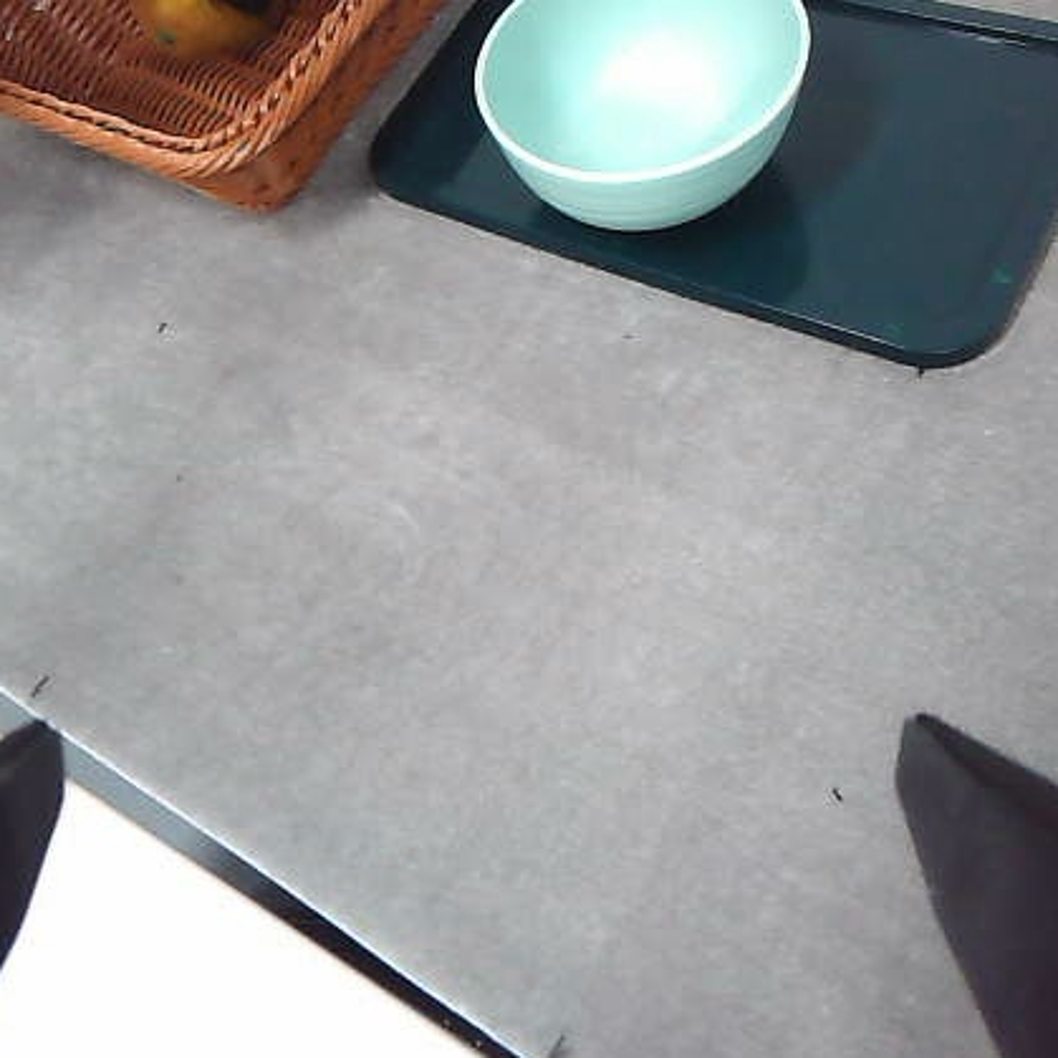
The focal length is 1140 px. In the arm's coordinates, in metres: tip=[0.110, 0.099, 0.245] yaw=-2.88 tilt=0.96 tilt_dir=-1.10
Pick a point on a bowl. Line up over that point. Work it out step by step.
Bowl: pixel (642, 82)
Going straight down, the gripper lands at: (708, 1025)
Offset right in the picture ≈ 0.010 m (as if seen from straight overhead; perspective puts the point's pixel left of the landing spot)
Offset up in the picture ≈ 0.347 m
Picture right, in the arm's axes = (cos(yaw), sin(yaw)) = (cos(-2.88), sin(-2.88)) = (-0.966, -0.259)
Picture up, in the arm's axes = (-sin(yaw), cos(yaw)) = (0.259, -0.966)
Move = offset right * picture right + offset up * picture up = 0.010 * (-0.966, -0.259) + 0.347 * (0.259, -0.966) = (0.080, -0.338) m
New position = tip + move = (0.110, 0.099) + (0.080, -0.338) = (0.190, -0.239) m
Distance to move = sqrt(0.080^2 + (-0.338)^2) = 0.347 m
Lined up already (within 0.02 m)? 0.347 >= 0.02, so no
